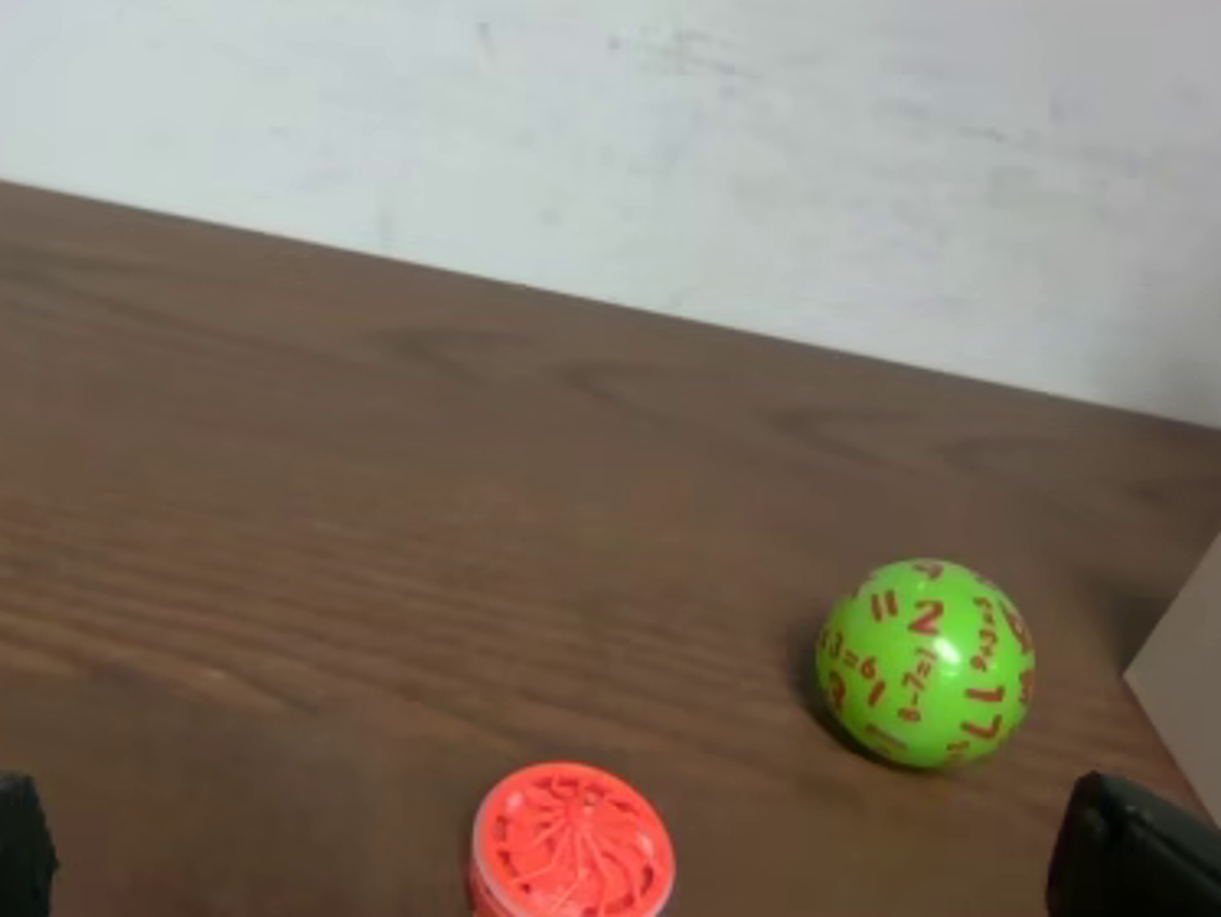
What gripper opening do I need for the green numbered ball, in millimetres? Answer: Approx. 64 mm
